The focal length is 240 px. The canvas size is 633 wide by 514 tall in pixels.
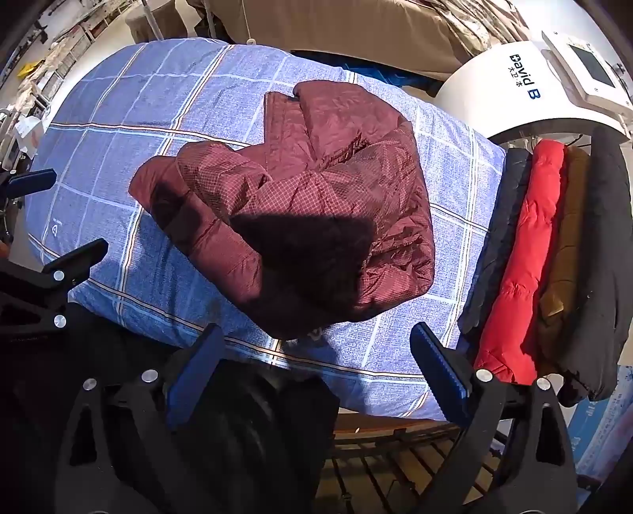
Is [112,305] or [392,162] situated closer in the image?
[392,162]

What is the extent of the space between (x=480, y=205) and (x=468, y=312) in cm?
26.7

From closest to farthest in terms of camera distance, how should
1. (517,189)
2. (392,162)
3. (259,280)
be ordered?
(392,162) < (259,280) < (517,189)

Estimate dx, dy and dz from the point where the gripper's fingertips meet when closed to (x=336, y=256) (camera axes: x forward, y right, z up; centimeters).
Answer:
(5.6, 1.4, 3.6)

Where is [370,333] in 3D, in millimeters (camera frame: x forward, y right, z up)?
(468, 109, -159)

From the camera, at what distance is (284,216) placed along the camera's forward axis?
0.156 meters

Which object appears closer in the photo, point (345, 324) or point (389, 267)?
point (389, 267)

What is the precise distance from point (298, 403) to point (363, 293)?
26.5 centimetres

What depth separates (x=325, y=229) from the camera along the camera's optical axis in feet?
0.547

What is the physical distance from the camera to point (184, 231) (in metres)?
0.350

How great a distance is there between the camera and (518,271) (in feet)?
1.170

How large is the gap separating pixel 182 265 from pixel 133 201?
7.70 inches

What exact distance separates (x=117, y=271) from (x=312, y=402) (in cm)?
48.1

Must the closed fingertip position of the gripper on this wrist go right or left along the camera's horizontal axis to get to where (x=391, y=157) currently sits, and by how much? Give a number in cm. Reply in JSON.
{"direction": "right", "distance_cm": 7.7}

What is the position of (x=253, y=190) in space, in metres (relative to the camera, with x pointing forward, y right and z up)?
(0.161, -0.044, 0.046)

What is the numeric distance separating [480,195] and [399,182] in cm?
43.7

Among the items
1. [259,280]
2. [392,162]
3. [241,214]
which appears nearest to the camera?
[241,214]

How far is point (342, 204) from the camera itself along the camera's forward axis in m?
0.163

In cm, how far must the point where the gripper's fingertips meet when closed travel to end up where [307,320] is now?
20.3

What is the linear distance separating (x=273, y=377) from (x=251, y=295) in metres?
0.200

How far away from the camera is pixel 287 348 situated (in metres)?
0.450

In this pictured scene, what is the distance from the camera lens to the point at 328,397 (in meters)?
0.388

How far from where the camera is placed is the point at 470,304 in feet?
1.579

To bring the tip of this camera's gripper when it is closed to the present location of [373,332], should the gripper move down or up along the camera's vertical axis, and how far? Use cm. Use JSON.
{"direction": "down", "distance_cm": 12.0}

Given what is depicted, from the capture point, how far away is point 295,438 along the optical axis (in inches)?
11.90

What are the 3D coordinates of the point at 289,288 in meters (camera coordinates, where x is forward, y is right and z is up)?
(0.310, -0.035, -0.041)

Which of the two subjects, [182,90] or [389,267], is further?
[182,90]
